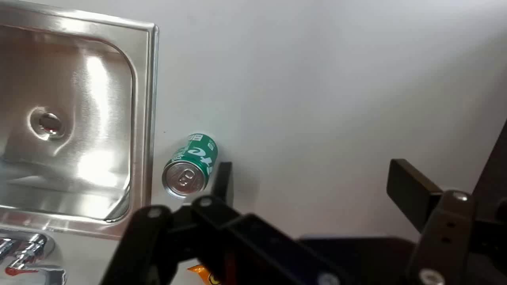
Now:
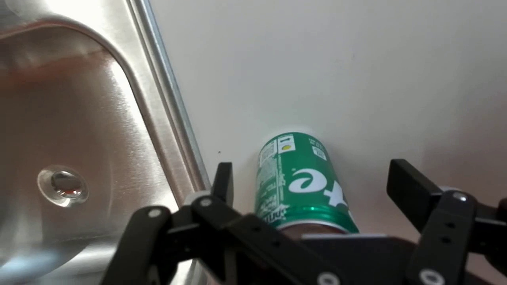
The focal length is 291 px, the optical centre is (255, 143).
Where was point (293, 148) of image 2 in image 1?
[199, 140]
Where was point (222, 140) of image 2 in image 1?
[167, 126]
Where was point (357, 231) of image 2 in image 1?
[207, 174]
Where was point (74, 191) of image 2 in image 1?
[51, 130]
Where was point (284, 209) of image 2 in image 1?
[182, 156]
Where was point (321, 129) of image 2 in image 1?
[218, 137]
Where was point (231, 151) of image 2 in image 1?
[171, 133]
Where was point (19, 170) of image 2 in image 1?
[20, 102]
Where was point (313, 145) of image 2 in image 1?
[209, 142]
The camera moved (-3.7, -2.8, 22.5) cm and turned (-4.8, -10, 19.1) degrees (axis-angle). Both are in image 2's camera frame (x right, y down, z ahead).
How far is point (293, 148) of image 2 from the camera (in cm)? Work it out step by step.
Match in image 1: (199, 140)
Lens distortion: small
Corrected for the turn = (199, 140) rotated by (4.8, 10, -19.1) degrees = (248, 126)
Disparity in x = 248 - 293 = -45 px
Pixels from centre = 248 - 255 = -7 px
Depth = (focal length · move right - pixels from centre · move ahead) / disparity = (291 · (-3.7) - (-7) · 22.5) / (-45) = (-1076.7 - (-157.5)) / (-45) = -919.2 / (-45) = 20.4 cm
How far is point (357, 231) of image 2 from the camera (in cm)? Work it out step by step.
Match in image 1: (207, 174)
Lens distortion: small
Corrected for the turn = (207, 174) rotated by (4.8, 10, -19.1) degrees = (266, 155)
Disparity in x = 266 - 357 = -91 px
Pixels from centre = 266 - 255 = 11 px
Depth = (focal length · move right - pixels from centre · move ahead) / disparity = (291 · (-3.7) - 11 · 22.5) / (-91) = (-1076.7 - 247.5) / (-91) = -1324.2 / (-91) = 14.6 cm
